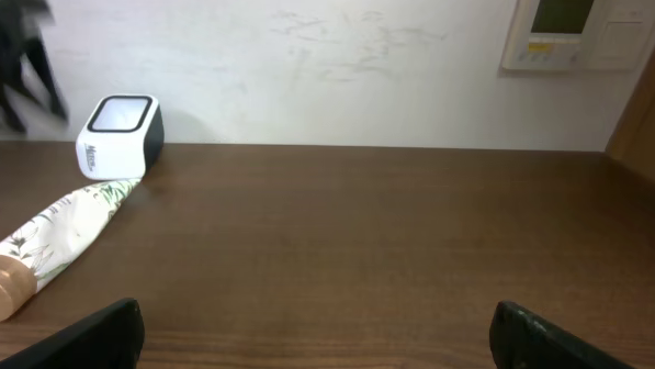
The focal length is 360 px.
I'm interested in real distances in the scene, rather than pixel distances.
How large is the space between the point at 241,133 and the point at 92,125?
0.730ft

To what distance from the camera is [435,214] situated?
1.503ft

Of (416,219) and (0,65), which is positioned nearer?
(0,65)

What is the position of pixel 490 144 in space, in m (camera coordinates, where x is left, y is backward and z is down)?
(-0.296, -0.655, -0.073)

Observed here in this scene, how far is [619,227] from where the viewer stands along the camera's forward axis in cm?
45.7

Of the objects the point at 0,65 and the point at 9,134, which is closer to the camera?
the point at 0,65

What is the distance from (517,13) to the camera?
1.780 ft

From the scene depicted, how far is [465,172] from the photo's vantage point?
22.47 inches

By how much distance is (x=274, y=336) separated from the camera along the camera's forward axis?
0.931 ft

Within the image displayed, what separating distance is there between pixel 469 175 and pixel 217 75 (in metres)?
0.43

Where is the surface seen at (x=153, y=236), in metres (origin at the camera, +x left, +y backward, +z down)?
(0.193, -0.386, 0.058)

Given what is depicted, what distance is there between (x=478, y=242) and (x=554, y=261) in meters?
0.08

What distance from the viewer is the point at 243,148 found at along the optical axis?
60.5cm

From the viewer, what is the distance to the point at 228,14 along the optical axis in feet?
1.71

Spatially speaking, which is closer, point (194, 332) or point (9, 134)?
point (194, 332)

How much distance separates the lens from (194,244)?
0.38 metres

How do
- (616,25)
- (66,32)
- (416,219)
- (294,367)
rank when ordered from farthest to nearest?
(616,25) > (66,32) > (416,219) > (294,367)

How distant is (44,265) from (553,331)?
37.1 centimetres

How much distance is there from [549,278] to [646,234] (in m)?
0.19

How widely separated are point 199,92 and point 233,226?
0.28 meters

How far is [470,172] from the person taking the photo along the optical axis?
572mm

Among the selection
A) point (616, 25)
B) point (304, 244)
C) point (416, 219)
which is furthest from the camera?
point (616, 25)

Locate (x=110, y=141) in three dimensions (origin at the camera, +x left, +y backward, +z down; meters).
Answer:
(0.290, -0.462, -0.058)
